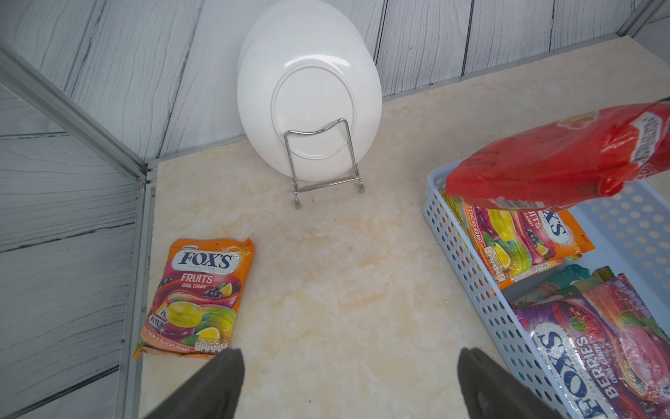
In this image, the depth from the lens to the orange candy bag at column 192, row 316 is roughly 31.0 cm.
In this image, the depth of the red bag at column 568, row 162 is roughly 16.3 cm.
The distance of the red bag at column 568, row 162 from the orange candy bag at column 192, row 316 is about 41.7 cm.
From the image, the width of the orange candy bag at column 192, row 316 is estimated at 11.9 cm.
